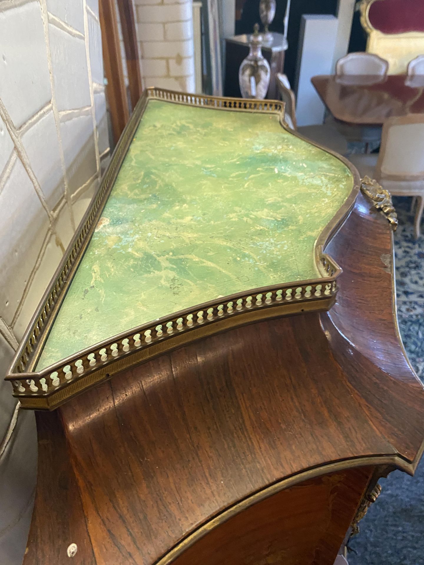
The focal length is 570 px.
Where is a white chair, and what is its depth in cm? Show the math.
Pixel: (362, 76)
Edges: (362, 52), (366, 151)
Apparent size = sqrt((366 - 362)**2 + (151 - 52)**2) = 99 px
Actual size ~ 81.7 cm
Depth = focal length * actual size / apparent size = 570 * 81.7 / 99 = 470.4 cm
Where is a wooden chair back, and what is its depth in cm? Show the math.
Pixel: (362, 65)
Edges: (336, 64), (388, 65)
Apparent size = sqrt((388 - 336)**2 + (65 - 64)**2) = 52 px
Actual size ~ 42.9 cm
Depth = focal length * actual size / apparent size = 570 * 42.9 / 52 = 470.2 cm
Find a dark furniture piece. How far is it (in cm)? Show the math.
Pixel: (242, 52)
Edges: (225, 72), (286, 48)
Apparent size = sqrt((286 - 225)**2 + (72 - 48)**2) = 66 px
Actual size ~ 55.6 cm
Depth = focal length * actual size / apparent size = 570 * 55.6 / 66 = 480.2 cm
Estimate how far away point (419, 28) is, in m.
4.935
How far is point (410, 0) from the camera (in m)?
4.821
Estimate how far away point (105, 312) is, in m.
1.991
